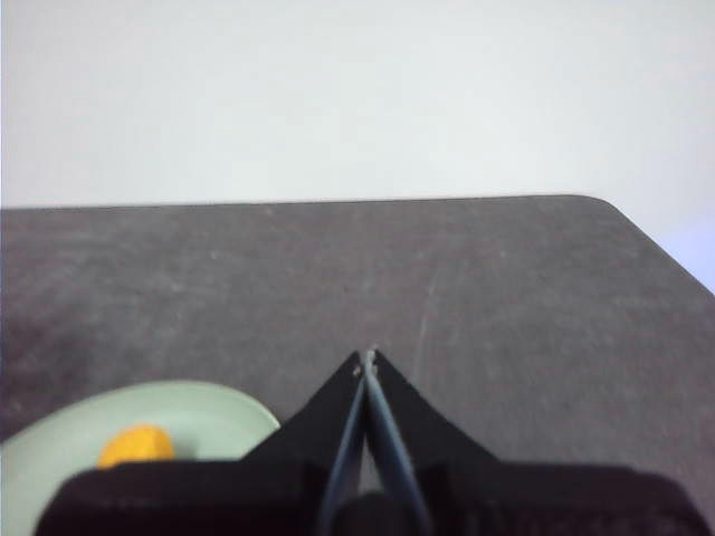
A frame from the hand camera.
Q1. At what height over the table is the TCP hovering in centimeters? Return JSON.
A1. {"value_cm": 18.4}

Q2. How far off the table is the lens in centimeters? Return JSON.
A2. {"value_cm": 26.8}

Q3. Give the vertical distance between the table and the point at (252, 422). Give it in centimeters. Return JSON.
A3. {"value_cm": 1.7}

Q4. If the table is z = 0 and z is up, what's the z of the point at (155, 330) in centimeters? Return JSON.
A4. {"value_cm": 0.0}

